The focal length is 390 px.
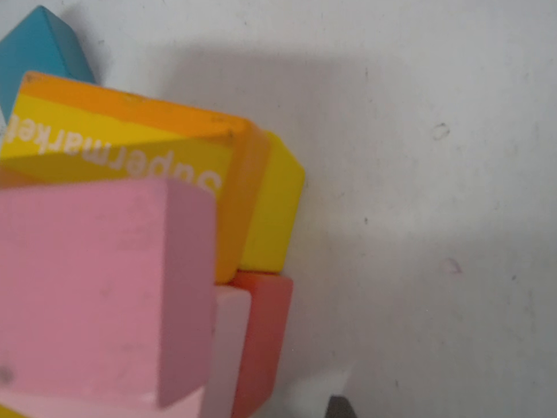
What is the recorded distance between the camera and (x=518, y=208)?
92 millimetres

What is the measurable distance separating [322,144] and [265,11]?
0.148 ft

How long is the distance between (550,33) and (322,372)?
0.097m

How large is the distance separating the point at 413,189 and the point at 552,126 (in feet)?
0.110

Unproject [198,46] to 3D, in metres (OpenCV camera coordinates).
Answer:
(-0.026, -0.049, 0.124)

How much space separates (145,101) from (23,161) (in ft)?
0.111

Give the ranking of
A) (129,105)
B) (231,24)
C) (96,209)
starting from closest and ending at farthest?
(96,209) < (129,105) < (231,24)

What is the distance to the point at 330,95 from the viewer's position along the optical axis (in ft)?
0.357

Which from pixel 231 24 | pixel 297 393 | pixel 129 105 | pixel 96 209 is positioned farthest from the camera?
pixel 231 24

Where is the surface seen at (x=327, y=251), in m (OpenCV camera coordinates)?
(0.013, 0.011, 0.103)

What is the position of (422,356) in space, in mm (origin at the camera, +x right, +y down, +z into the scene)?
(34, 33, 93)

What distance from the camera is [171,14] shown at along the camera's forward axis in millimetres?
129

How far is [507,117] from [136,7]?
0.397 ft

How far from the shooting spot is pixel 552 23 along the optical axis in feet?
0.314

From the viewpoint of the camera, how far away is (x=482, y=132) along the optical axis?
0.096 metres

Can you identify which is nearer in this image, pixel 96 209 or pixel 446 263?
pixel 96 209

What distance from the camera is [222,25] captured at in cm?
12.2

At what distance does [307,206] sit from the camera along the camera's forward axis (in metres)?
0.106

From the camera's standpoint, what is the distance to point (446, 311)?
0.093 m

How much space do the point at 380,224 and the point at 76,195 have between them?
0.071 metres

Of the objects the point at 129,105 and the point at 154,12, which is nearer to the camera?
the point at 129,105

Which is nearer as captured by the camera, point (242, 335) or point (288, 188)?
point (242, 335)

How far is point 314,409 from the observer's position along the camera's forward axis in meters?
0.099
